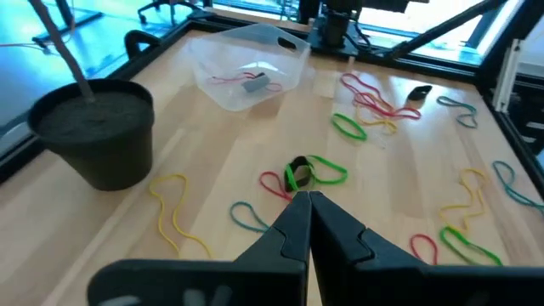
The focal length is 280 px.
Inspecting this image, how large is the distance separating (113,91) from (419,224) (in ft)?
1.384

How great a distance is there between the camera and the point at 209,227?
0.318m

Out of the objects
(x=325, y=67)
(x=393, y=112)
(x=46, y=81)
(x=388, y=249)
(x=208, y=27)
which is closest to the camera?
(x=388, y=249)

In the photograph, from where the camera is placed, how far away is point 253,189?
36.3 centimetres

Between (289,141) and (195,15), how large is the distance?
19.86 inches

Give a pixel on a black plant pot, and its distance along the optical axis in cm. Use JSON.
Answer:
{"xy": [94, 137], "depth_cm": 28.7}

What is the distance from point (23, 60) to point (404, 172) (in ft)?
9.311

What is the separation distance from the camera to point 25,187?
329mm

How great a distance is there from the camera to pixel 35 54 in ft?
7.182

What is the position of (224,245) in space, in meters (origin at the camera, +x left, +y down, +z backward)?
(0.055, 0.099, -0.304)

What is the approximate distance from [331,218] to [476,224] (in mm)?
382

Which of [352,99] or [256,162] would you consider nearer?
[256,162]

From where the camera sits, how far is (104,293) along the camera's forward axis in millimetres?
37

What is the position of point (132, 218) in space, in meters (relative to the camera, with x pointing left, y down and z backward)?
(0.164, 0.072, -0.316)

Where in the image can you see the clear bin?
(251, 63)

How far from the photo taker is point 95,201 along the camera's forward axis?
326mm

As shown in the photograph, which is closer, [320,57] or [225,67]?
[225,67]

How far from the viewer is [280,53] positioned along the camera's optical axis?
25.19 inches

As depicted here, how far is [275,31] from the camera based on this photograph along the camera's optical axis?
0.566 m
